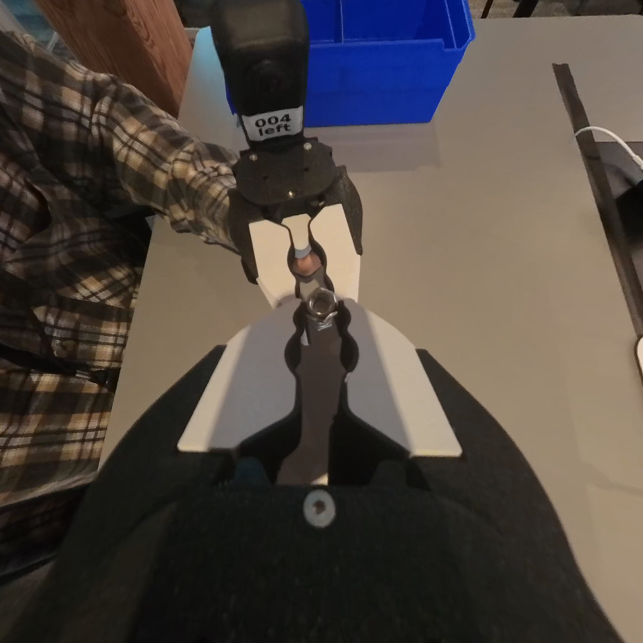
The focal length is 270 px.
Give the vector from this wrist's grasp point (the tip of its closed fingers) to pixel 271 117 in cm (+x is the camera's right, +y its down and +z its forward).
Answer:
(-3.2, -12.0, 2.7)

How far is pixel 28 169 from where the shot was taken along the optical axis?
0.28 m

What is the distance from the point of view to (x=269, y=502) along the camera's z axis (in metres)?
0.05

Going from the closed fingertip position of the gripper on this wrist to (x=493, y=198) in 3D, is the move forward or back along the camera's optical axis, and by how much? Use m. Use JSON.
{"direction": "forward", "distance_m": 0.212}

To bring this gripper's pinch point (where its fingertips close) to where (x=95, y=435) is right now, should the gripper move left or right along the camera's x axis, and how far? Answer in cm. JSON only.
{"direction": "left", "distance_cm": 26.1}

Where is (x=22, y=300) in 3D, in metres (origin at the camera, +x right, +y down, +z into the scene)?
(-0.289, -0.020, 0.261)

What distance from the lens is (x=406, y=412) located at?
72mm

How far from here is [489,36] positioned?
44.2 centimetres

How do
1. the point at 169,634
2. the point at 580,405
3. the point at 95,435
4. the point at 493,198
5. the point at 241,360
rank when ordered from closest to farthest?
the point at 169,634
the point at 241,360
the point at 580,405
the point at 95,435
the point at 493,198

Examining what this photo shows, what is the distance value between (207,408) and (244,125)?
18.6 cm

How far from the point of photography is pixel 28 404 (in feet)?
0.87

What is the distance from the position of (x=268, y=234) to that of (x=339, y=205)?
0.178ft

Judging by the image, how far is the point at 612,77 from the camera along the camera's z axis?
0.41 m

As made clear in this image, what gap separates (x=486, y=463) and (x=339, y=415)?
23.4cm

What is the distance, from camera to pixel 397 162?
37.7 centimetres

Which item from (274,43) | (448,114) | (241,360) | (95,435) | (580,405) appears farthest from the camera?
(448,114)

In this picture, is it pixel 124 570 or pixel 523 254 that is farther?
pixel 523 254

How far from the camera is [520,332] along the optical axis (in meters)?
0.30

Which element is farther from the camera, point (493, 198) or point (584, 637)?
point (493, 198)

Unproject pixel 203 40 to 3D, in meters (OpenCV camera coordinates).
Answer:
(-0.200, -0.477, 0.458)

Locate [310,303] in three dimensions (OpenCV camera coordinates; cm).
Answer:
(-0.6, -0.9, 14.2)

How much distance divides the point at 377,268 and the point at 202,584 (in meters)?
0.32

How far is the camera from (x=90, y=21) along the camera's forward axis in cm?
47.5

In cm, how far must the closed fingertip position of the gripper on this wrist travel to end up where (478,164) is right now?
37.6

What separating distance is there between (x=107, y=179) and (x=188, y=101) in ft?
0.65

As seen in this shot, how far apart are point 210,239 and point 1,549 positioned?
37.0 cm
